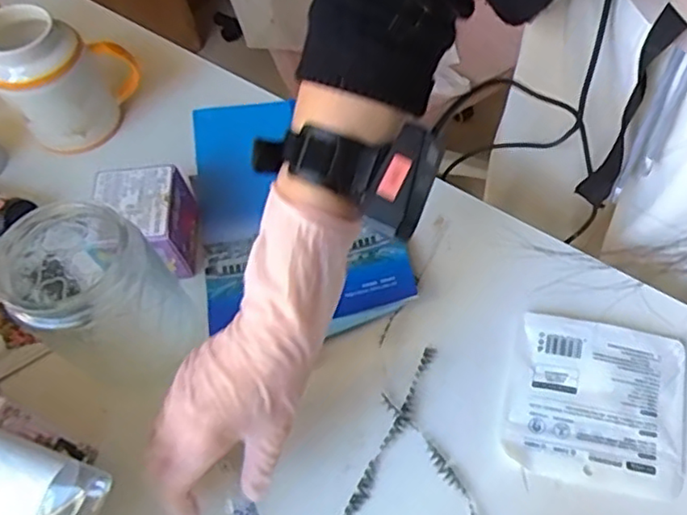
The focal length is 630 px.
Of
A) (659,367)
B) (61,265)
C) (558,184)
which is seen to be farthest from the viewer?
(558,184)

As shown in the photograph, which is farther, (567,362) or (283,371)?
(567,362)

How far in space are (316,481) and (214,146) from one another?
33.5 cm

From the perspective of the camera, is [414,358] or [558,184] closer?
[414,358]

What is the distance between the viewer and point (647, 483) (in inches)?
17.06

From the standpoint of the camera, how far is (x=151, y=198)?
1.780 feet

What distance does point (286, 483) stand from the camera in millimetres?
472

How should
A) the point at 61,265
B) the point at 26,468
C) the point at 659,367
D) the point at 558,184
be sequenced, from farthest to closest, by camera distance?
the point at 558,184, the point at 61,265, the point at 659,367, the point at 26,468

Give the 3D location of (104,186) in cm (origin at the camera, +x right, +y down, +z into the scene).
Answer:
(-19.2, -5.9, 55.2)

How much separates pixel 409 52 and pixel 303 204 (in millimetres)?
110

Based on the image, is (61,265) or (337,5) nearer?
(337,5)

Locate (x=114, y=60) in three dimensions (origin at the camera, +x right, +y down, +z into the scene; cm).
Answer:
(-21.0, -18.4, 63.0)

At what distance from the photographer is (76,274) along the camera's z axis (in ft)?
1.735

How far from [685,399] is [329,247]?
0.996 feet

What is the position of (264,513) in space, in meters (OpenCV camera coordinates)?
(-0.054, 0.182, 0.462)

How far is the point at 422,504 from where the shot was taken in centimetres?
45.2

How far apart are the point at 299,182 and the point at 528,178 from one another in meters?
0.401

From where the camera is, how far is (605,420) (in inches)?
17.99

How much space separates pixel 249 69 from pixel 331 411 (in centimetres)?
145.8

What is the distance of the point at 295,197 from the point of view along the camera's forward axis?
1.275ft

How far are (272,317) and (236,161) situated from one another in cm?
27.7

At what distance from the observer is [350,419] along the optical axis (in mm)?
491

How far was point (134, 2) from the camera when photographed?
1.558 metres
